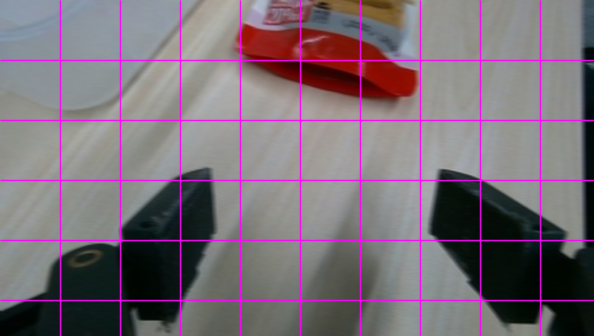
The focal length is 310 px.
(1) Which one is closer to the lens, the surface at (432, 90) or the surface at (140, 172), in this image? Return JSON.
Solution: {"result": "surface at (140, 172)"}
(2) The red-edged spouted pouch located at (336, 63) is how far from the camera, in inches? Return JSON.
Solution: {"result_in": 5.6}
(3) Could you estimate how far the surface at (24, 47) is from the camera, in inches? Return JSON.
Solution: {"result_in": 3.5}
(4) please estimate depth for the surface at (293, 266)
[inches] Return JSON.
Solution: {"result_in": 4.7}
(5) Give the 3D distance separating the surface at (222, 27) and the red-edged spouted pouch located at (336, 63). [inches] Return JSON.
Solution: {"result_in": 2.8}
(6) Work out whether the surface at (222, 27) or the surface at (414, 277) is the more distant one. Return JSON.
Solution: {"result": "surface at (222, 27)"}
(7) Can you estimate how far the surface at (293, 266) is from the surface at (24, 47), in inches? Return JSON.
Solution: {"result_in": 4.4}
